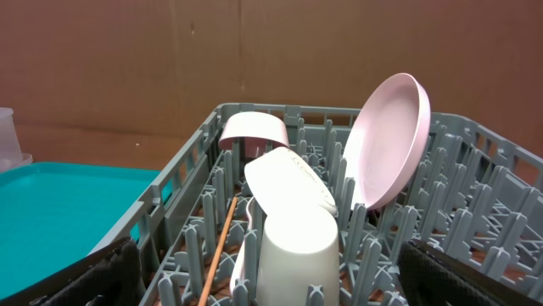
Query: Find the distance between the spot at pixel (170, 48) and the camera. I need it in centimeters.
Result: 58.1cm
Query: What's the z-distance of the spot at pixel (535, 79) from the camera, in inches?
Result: 20.3in
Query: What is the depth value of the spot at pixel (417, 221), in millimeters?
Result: 372mm
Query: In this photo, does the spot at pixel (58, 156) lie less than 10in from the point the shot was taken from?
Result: No
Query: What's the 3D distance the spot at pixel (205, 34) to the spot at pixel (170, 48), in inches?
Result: 3.4in
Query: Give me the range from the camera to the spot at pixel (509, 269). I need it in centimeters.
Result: 31.9cm
